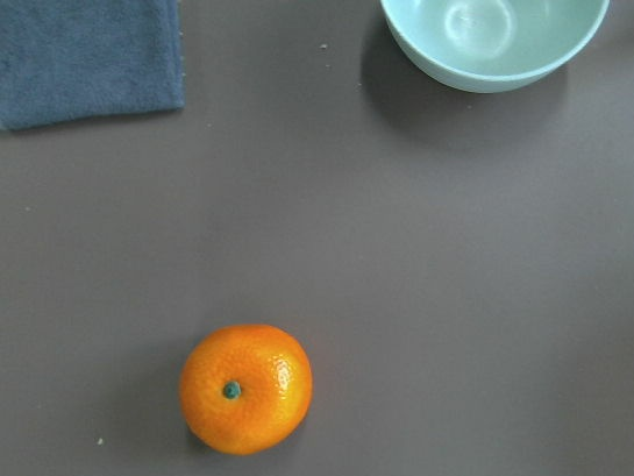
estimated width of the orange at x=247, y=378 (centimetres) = 7
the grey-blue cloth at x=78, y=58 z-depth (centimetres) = 35
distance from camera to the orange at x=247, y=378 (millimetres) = 282
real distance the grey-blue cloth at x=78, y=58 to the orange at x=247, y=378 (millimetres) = 242
